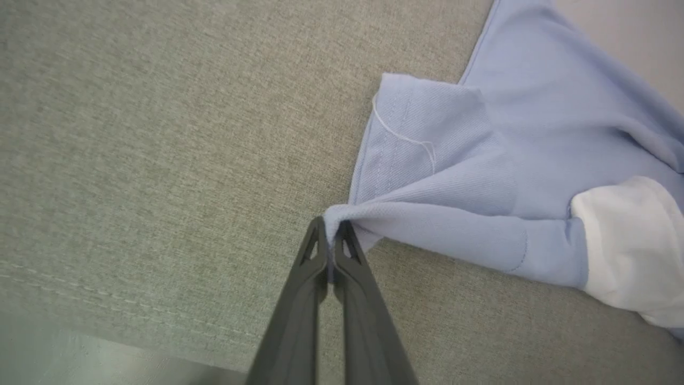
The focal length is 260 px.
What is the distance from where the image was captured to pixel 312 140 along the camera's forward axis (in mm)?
142

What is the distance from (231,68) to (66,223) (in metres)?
0.103

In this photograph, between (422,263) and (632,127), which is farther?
(632,127)

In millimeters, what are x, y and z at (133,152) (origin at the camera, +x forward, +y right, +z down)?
(118, -95, -15)

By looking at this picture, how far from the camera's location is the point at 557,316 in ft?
0.607

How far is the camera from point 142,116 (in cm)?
12.0

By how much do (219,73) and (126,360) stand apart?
0.146 meters

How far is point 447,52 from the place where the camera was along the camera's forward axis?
18.4cm

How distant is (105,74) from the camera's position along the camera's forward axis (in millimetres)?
118

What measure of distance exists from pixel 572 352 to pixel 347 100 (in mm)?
247

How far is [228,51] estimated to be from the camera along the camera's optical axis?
136 mm

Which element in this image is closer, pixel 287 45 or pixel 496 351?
pixel 287 45

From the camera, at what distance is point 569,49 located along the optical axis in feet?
0.699

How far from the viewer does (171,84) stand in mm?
125

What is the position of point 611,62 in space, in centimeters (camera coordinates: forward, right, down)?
(21.6, 23.8, -10.8)

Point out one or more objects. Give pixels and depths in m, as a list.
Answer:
- garment (534, 134): 0.182 m

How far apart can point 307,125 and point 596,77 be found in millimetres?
259

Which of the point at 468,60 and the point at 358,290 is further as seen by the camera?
the point at 468,60
